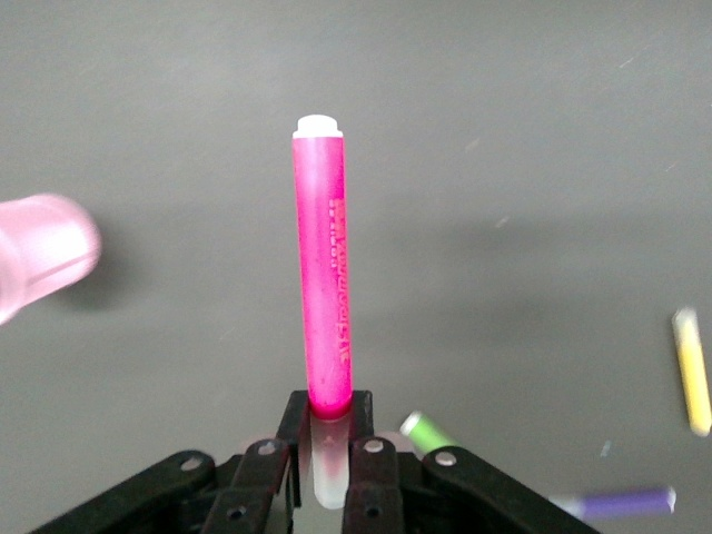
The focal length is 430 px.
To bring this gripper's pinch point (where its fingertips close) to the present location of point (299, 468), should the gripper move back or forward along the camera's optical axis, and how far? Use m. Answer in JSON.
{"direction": "back", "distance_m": 0.034}

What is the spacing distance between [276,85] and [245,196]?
9.6 centimetres

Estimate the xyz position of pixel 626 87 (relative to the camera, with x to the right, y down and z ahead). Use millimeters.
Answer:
(220, -152, 352)

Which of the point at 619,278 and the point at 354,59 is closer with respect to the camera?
the point at 354,59

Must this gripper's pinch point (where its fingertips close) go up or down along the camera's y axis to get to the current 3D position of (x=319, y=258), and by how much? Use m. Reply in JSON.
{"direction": "up", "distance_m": 0.066}

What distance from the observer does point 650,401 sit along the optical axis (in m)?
0.44

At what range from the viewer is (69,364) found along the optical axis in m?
0.42

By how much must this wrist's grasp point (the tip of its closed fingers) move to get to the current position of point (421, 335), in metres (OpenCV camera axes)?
(0.070, -0.001, 0.254)

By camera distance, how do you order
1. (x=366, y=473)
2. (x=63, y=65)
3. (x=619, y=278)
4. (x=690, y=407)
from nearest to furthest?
(x=366, y=473) < (x=63, y=65) < (x=619, y=278) < (x=690, y=407)

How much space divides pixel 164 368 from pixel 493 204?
1.158 ft

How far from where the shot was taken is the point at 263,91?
13.84 inches

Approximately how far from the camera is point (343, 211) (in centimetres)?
14.1

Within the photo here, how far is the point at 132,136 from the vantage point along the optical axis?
0.36 meters

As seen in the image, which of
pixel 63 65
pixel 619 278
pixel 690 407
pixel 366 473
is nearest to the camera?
pixel 366 473

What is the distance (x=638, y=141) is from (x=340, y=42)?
0.865 ft

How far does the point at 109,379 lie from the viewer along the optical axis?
0.43 meters

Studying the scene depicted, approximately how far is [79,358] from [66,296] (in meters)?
0.07

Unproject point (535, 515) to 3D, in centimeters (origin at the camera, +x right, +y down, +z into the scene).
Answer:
(3.7, 5.1, 8.9)

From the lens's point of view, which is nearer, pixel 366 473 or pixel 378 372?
pixel 366 473

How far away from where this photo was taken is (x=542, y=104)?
1.167 ft

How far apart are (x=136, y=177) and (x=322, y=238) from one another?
0.30 m

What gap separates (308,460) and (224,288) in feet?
0.91

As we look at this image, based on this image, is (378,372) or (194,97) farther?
(378,372)

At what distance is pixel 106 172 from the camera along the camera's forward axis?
36.9cm

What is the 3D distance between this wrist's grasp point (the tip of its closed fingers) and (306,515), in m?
0.39

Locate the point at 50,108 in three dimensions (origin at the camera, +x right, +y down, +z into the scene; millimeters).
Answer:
(-256, -135, 354)

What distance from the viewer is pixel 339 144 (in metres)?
0.14
